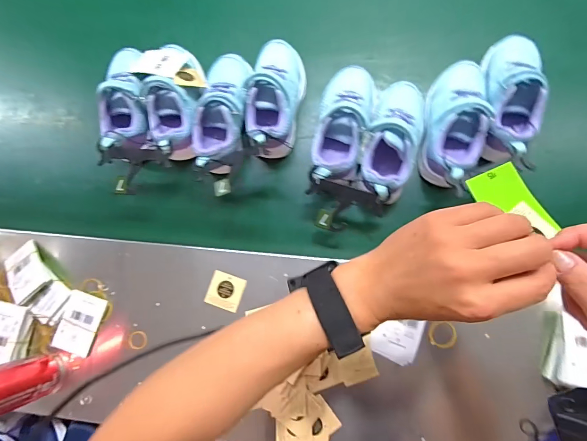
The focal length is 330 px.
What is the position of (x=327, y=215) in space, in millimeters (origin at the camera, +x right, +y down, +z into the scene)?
(44, -6, 421)

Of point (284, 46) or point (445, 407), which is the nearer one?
point (284, 46)

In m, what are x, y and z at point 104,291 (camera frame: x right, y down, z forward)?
(-0.258, 0.097, 0.455)

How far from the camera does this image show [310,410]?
1.316ft

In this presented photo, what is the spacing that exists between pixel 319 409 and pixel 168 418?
24.2 centimetres

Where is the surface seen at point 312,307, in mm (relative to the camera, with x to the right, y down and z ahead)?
(14, 63, 238)

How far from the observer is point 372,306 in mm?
229

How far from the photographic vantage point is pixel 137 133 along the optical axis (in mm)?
464

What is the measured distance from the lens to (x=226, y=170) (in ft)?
1.363

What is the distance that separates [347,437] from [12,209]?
667 millimetres

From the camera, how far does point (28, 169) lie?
0.531 meters

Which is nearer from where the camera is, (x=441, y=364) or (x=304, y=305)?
(x=304, y=305)

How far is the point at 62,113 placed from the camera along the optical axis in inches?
21.13

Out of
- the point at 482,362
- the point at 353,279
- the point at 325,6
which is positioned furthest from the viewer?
the point at 325,6

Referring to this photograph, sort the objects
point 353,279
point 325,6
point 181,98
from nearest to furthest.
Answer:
point 353,279, point 181,98, point 325,6

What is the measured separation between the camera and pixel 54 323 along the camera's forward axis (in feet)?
1.460

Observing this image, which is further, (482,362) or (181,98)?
(482,362)

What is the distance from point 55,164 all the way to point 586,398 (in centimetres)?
67.0

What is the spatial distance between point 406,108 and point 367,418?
0.500 metres

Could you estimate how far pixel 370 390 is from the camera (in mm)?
567

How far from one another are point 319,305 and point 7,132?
600 mm

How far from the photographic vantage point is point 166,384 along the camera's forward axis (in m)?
0.235

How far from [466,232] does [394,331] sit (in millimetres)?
244
